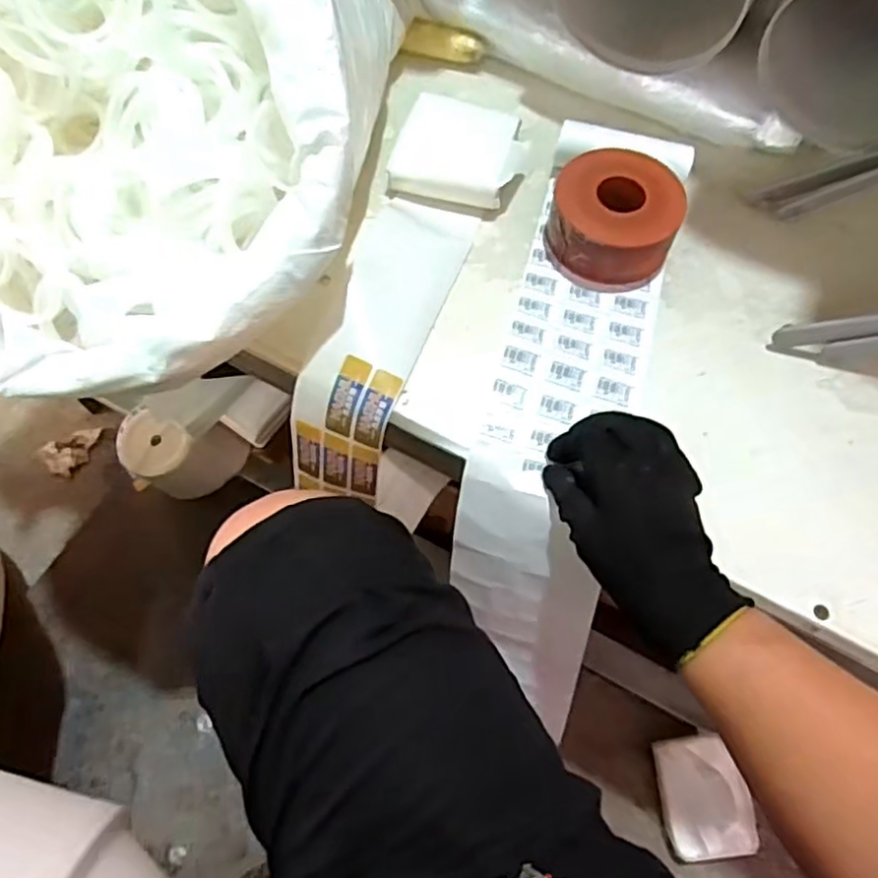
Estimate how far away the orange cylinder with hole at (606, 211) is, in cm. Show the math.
Edge pixels: (615, 148), (615, 292)
Actual span ≈ 11.3 cm
Apparent span = 292 - 148 = 144 px
Focal length ≈ 680 px
Depth = focal length · actual span / apparent span = 680 · 11.3 / 144 = 53.4 cm
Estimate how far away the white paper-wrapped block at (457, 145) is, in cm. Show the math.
Edge pixels: (397, 139), (524, 165)
Actual span ≈ 11.0 cm
Apparent span = √((524 - 397)² + (165 - 139)²) = 130 px
Depth = focal length · actual span / apparent span = 680 · 11.0 / 130 = 57.5 cm
